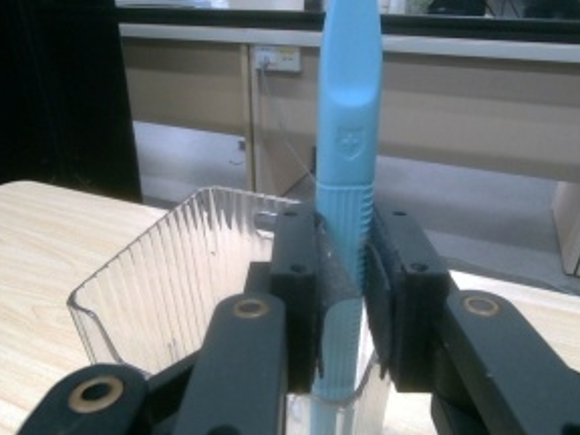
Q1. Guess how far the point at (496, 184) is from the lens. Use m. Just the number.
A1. 2.182

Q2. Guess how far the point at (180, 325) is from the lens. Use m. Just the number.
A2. 0.224

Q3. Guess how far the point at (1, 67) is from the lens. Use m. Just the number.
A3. 1.103

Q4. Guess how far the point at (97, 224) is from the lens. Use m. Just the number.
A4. 0.429

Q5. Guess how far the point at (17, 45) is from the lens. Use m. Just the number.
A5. 1.109

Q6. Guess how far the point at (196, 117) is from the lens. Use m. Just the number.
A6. 1.657

